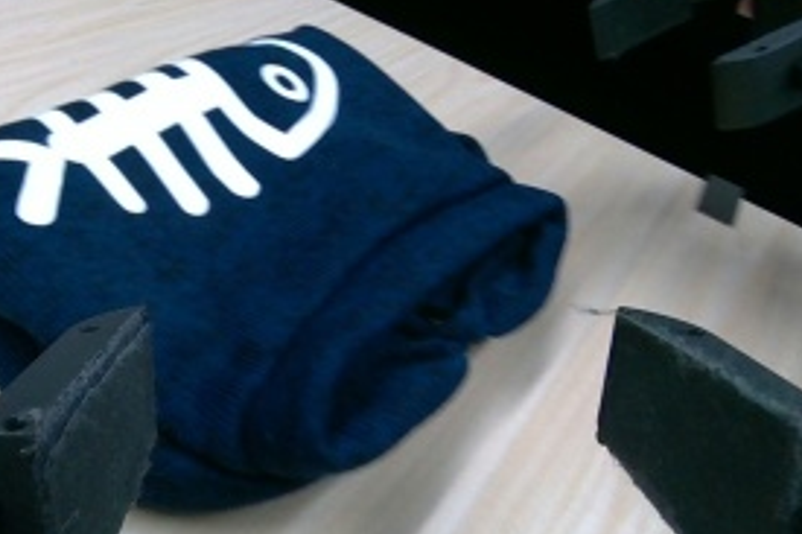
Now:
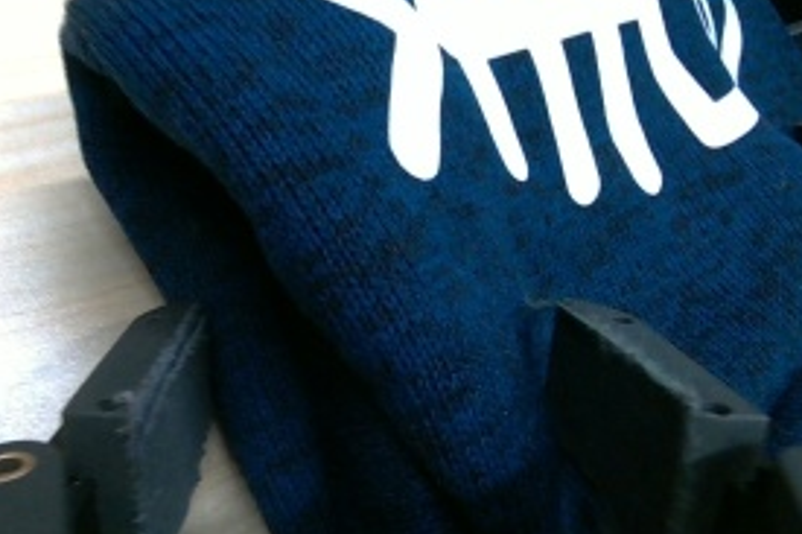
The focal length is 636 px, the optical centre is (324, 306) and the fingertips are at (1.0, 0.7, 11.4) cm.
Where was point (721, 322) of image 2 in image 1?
[301, 253]
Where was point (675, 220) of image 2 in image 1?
[271, 206]
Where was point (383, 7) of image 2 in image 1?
[23, 152]
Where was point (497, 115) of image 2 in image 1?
[116, 184]
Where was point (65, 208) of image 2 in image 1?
out of view
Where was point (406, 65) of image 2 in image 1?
[35, 176]
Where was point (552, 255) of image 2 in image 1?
[178, 246]
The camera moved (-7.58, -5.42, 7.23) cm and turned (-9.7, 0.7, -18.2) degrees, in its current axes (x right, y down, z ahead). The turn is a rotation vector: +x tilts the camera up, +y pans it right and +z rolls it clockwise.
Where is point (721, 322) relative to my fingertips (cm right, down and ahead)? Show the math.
Same point in image 1: (301, 253)
Lens distortion: small
With the camera's turn undone = (301, 253) rotated by (9.7, -0.7, 18.2) degrees = (328, 138)
Parallax in x = 328 − 721 = -393 px
Pixels from centre = 328 − 324 = 4 px
Depth = (focal length × move right − pixels from centre × move ahead) / parallax = (636 × (-7.58) − 4 × 7.23) / (-393) = (-4820.88 − 28.92) / (-393) = -4849.8 / (-393) = 12.3 cm
Right of the camera = (x − centre x) × depth / focal length = (721 − 324) × 12.3 / 636 = 7.7 cm
Down from the camera = (y − centre y) × depth / focal length = (322 − 306) × 12.3 / 636 = 0.3 cm
From the fingertips = (right, down, depth) − fingertips = (7.7, 0.3, 12.3) − (1.0, 0.7, 11.4) = (6.7, -0.4, 0.9) cm
If I closed now, would that point be between the fingertips? no
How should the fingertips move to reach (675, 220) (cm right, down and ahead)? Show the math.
Same point in image 1: (271, 206)
Lens distortion: small
With the camera's turn undone = (271, 206) rotated by (9.7, -0.7, 18.2) degrees = (314, 80)
Parallax in x = 314 − 675 = -361 px
Pixels from centre = 314 − 324 = -10 px
Depth = (focal length × move right − pixels from centre × move ahead) / parallax = (636 × (-7.58) − (-10) × 7.23) / (-361) = (-4820.88 − (-72.3)) / (-361) = -4748.58 / (-361) = 13.2 cm
Right of the camera = (x − centre x) × depth / focal length = (675 − 324) × 13.2 / 636 = 7.3 cm
Down from the camera = (y − centre y) × depth / focal length = (220 − 306) × 13.2 / 636 = -1.8 cm
From the fingertips = (right, down, depth) − fingertips = (7.3, -1.8, 13.2) − (1.0, 0.7, 11.4) = (6.3, -2.5, 1.8) cm
If I closed now, would that point be between the fingertips? no
